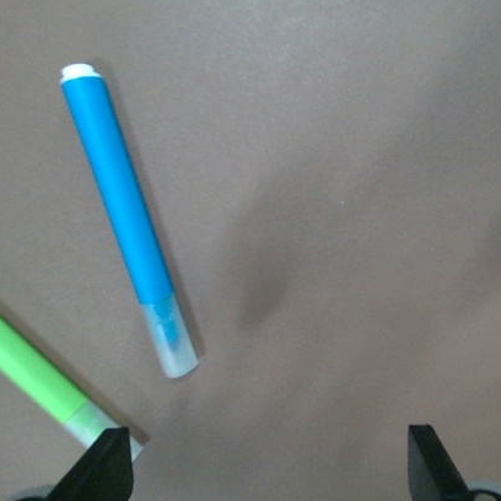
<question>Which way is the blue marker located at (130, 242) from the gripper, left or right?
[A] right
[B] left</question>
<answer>B</answer>
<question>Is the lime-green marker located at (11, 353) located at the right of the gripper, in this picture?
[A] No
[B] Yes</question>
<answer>A</answer>
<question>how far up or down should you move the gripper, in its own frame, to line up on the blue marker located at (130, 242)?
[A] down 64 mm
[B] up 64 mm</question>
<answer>B</answer>
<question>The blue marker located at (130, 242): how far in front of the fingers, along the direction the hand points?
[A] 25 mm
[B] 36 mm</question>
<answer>B</answer>
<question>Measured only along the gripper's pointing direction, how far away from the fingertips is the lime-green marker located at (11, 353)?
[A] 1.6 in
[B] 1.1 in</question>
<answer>A</answer>
